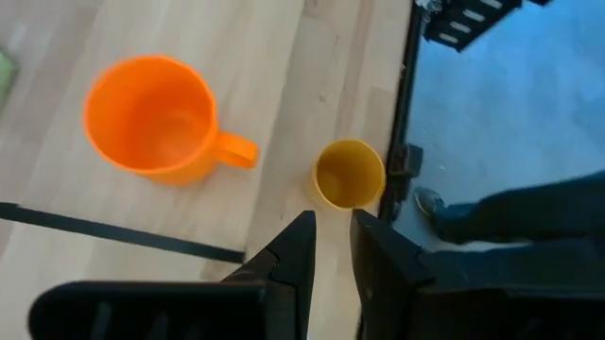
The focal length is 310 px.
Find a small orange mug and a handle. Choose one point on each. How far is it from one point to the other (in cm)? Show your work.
Small orange mug: pixel (154, 133), depth: about 27.6 cm
Handle: pixel (236, 147), depth: about 22.8 cm
Gap in the image plane: about 8.7 cm
Depth gap = 27.6 - 22.8 = 4.8 cm
Total distance = sqrt(gap in the image plane^2 + depth gap^2) = sqrt(8.7^2 + 4.8^2) = 9.9 cm
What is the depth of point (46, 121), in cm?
40.6
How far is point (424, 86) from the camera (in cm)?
145.6
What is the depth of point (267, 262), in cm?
6.7
